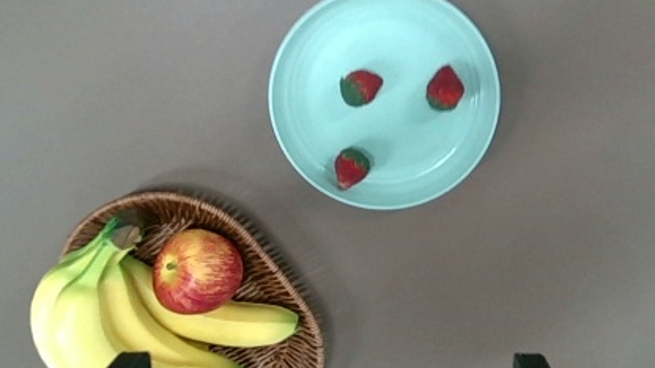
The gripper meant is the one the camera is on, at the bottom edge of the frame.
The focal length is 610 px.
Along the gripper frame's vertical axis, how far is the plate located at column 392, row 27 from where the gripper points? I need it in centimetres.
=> 12.3cm up
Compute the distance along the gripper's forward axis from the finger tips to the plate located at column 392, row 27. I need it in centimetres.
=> 37.0cm
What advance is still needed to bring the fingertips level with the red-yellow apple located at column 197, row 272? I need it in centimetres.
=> 34.7cm
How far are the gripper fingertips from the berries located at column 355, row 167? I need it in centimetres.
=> 36.9cm
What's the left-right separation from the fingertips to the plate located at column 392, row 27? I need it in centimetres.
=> 2.6cm right
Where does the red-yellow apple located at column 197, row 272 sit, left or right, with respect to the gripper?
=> left
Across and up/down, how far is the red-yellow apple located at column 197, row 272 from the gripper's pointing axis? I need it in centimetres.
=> 14.0cm left, 8.5cm down
